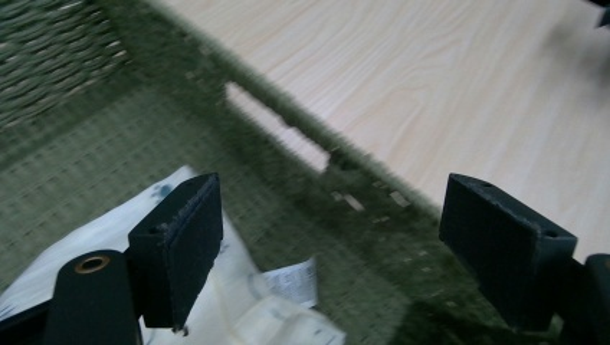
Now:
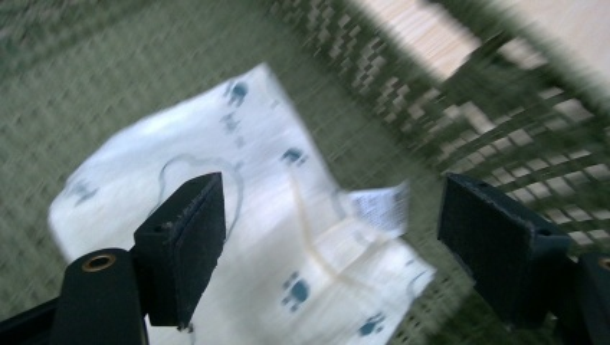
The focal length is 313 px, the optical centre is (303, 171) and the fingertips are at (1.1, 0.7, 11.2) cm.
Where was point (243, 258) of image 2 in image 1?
out of view
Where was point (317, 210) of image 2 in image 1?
[234, 296]
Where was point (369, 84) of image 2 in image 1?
[275, 174]
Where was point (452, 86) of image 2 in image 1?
[326, 181]
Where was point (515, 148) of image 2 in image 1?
[382, 223]
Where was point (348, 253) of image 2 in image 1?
[267, 330]
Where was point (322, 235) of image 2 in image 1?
[242, 317]
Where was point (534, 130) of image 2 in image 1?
[385, 211]
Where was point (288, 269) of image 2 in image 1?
out of view
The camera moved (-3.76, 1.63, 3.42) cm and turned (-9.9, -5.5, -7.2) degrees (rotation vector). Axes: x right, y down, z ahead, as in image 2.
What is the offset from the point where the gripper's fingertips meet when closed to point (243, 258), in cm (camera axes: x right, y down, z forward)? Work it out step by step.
Match in image 1: out of view, so can't triangulate
Depth ≈ 16.5 cm
Right of the camera = (x − centre x) × depth ÷ focal length = (243 − 303) × 16.5 ÷ 313 = -3.2 cm
Down from the camera = (y − centre y) × depth ÷ focal length = (258 − 171) × 16.5 ÷ 313 = 4.6 cm
From the fingertips = (right, down, depth) − fingertips = (-3.2, 4.6, 16.5) − (1.1, 0.7, 11.2) = (-4.3, 3.9, 5.3) cm
Would the fingertips close on that exact spot? no
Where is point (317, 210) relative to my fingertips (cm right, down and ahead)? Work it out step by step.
Match in image 1: (234, 296)
Lens distortion: small
With the camera's turn undone = (234, 296) rotated by (9.9, 5.5, 7.2) degrees = (257, 228)
Parallax in x = 257 − 317 = -60 px
Pixels from centre = 257 − 303 = -46 px
Depth = (focal length × move right − pixels from centre × move ahead) ÷ parallax = (313 × (-3.76) − (-46) × 3.42) ÷ (-60) = (-1176.88 − (-157.32)) ÷ (-60) = -1019.56 ÷ (-60) = 17.0 cm
Right of the camera = (x − centre x) × depth ÷ focal length = (317 − 303) × 17.0 ÷ 313 = 0.8 cm
Down from the camera = (y − centre y) × depth ÷ focal length = (210 − 171) × 17.0 ÷ 313 = 2.1 cm
From the fingertips = (right, down, depth) − fingertips = (0.8, 2.1, 17.0) − (1.1, 0.7, 11.2) = (-0.3, 1.4, 5.8) cm
Would the fingertips close on that exact spot? no
